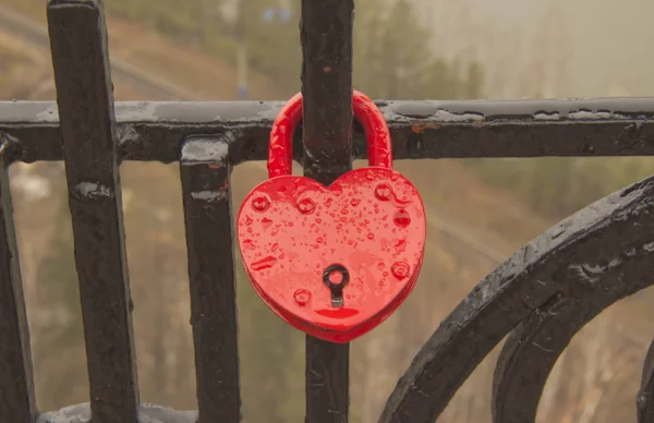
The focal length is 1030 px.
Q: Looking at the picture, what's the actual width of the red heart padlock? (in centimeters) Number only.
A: 6.2
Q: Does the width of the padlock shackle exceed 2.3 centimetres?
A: yep
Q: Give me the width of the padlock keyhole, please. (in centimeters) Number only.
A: 0.9
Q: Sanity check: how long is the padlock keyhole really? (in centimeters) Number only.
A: 1.4
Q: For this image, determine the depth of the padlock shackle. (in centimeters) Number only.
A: 35.4
